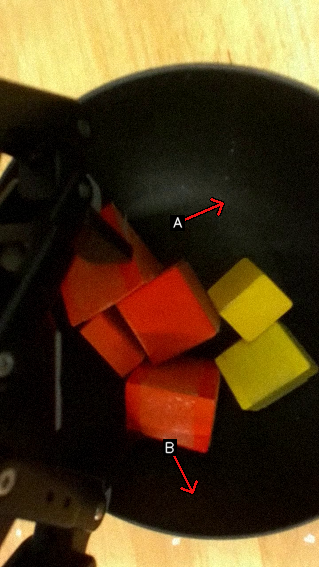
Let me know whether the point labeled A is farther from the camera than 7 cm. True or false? true
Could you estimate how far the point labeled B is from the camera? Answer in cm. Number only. 14.0
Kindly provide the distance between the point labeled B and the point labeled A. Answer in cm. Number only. 13.6
